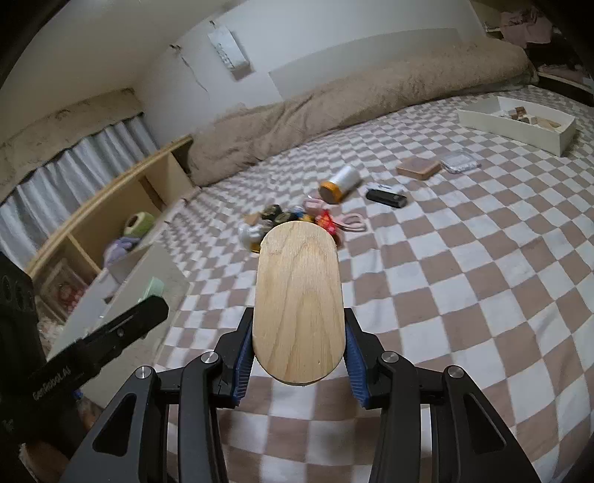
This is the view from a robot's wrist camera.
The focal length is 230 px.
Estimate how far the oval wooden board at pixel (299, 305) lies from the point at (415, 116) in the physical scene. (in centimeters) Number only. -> 81.7
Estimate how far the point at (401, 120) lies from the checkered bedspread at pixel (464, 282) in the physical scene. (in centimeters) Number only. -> 68.7
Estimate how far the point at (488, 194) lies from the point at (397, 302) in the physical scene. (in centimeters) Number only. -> 22.3
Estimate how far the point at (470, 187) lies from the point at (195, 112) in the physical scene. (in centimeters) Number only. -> 144.8
